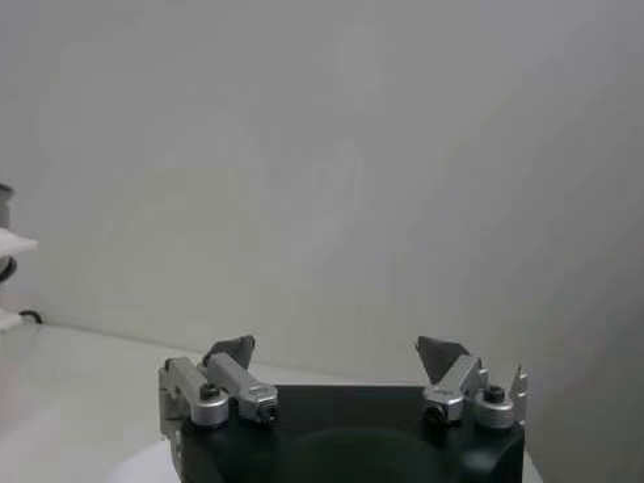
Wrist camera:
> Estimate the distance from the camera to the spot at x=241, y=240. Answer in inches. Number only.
23
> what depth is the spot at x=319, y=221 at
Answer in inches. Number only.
22
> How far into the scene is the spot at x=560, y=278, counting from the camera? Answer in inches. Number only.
21
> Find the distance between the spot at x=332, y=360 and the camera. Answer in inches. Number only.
23
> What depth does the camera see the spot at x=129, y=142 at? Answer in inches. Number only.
23
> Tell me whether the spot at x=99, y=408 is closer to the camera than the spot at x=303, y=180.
yes
